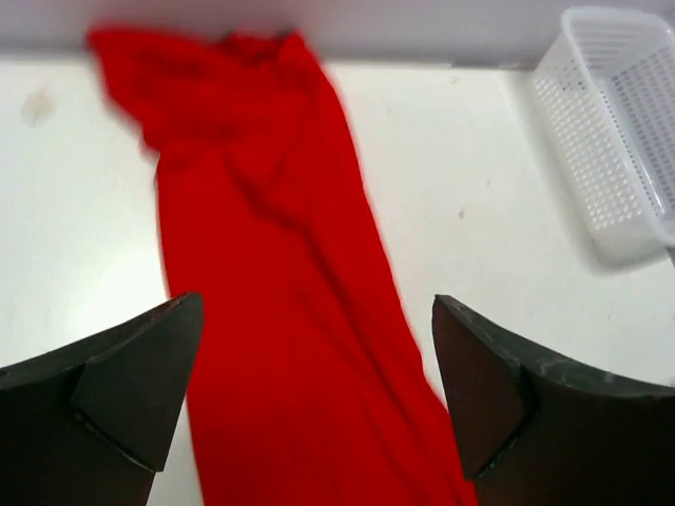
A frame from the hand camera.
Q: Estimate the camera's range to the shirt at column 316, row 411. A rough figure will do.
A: 39 cm
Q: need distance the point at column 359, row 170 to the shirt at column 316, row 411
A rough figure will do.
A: 27 cm
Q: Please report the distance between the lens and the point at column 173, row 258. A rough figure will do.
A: 38 cm
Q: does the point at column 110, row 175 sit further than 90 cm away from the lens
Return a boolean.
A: false
